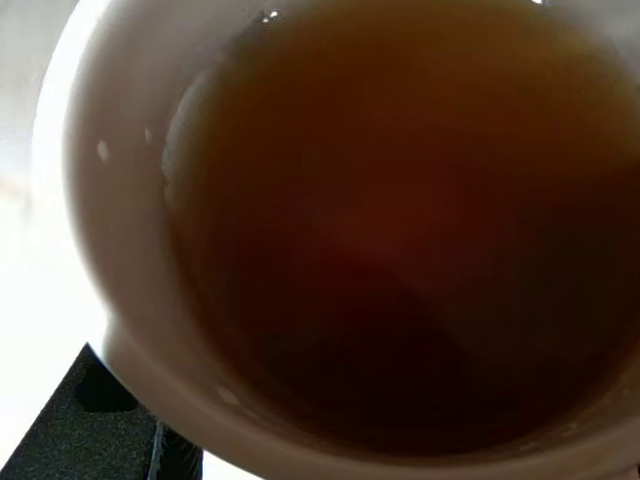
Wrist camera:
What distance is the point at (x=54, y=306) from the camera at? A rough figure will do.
9 in
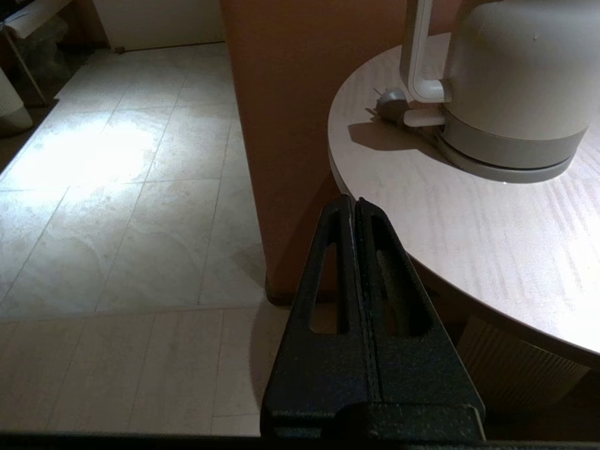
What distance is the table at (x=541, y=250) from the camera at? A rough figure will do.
13 in
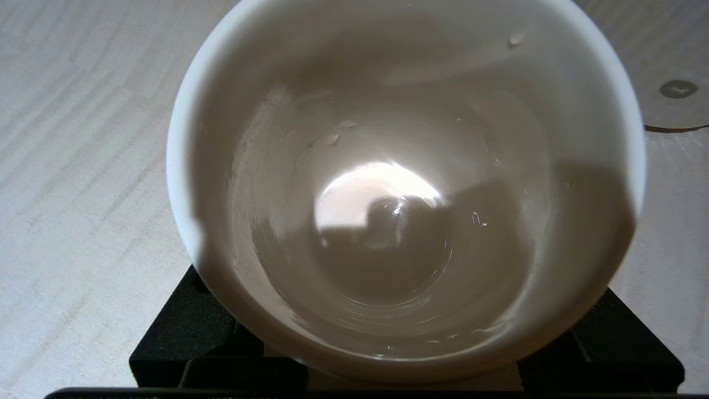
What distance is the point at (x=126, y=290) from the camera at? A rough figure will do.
6 in
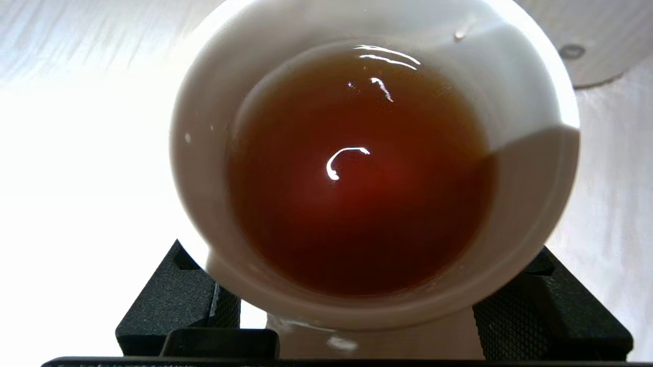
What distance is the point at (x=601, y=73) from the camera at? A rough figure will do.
7 in
